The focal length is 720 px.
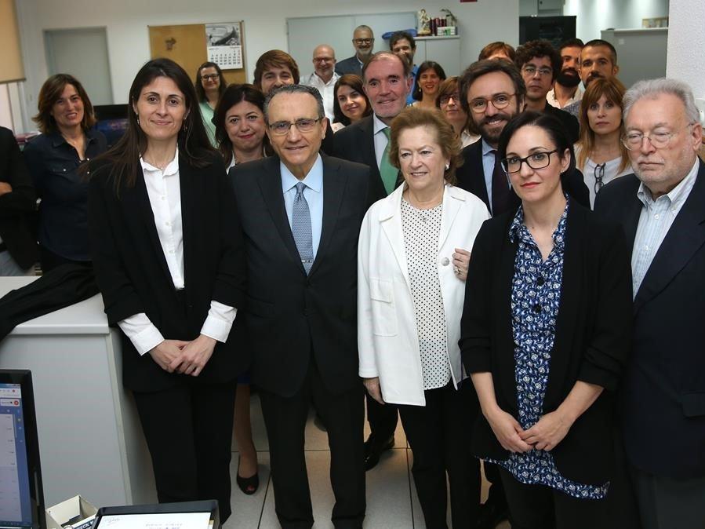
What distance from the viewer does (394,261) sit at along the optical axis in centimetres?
217

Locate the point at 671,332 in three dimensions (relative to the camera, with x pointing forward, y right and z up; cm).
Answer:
(179, 79, -17)

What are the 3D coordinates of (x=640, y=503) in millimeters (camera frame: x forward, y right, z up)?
(1960, 777, -645)

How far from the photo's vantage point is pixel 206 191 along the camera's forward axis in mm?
2173

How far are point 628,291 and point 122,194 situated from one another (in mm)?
1414

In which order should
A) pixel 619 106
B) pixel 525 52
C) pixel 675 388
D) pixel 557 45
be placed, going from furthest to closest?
pixel 557 45 → pixel 525 52 → pixel 619 106 → pixel 675 388

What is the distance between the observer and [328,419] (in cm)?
243

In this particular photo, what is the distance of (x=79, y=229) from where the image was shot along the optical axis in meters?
3.12

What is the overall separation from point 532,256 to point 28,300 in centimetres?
145

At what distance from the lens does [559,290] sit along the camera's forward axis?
1.82 m

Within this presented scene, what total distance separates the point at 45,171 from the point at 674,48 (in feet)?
8.36

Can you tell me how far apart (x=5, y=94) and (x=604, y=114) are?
25.0 ft

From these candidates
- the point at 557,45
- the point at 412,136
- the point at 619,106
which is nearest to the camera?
the point at 412,136

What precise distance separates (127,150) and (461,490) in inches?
59.7

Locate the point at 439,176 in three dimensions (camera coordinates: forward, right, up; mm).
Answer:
(2198, 264, 266)

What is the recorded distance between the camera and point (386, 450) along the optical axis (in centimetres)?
320

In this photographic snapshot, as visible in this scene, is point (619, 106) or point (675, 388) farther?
point (619, 106)

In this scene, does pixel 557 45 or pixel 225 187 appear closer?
pixel 225 187

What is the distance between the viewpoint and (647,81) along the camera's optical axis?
75.8 inches

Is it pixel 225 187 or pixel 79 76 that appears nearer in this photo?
pixel 225 187

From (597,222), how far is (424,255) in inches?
20.8

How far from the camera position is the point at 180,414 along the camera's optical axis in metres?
2.27

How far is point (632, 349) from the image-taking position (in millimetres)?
1872
